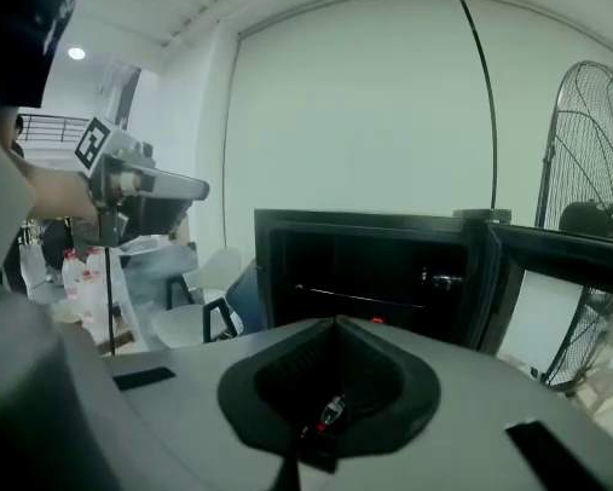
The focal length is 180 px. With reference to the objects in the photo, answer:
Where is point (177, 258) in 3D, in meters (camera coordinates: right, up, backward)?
(-0.826, -0.093, -1.077)

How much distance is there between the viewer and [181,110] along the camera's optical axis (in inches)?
43.75

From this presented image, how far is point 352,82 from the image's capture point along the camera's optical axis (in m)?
0.741

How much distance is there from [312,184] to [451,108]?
0.833 m

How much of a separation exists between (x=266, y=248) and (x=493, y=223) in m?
0.324

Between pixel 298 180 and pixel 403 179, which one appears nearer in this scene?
pixel 403 179

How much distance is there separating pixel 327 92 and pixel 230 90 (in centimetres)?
85.5

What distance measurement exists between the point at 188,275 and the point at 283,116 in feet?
3.734

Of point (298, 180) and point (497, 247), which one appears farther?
point (298, 180)

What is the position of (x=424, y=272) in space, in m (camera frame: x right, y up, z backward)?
(0.190, -0.048, -0.258)

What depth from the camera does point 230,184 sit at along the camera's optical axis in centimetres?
125.9

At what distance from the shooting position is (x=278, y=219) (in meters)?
0.299

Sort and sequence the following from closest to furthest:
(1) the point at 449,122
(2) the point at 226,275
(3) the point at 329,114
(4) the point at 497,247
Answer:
(4) the point at 497,247, (1) the point at 449,122, (3) the point at 329,114, (2) the point at 226,275

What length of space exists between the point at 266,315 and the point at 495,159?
110.1cm

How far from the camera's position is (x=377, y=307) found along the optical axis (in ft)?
1.080

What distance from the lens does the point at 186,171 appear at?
1.140 meters

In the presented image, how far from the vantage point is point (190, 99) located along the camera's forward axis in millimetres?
1044

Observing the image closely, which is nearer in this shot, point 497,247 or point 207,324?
point 497,247

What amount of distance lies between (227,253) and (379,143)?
3.440 feet

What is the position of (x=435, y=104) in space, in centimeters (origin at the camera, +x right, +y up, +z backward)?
(60.6, 67.8, -59.1)

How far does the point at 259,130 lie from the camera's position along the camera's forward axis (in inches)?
41.69

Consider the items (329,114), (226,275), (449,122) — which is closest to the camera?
(449,122)

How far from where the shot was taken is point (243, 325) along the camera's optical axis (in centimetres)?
84.4
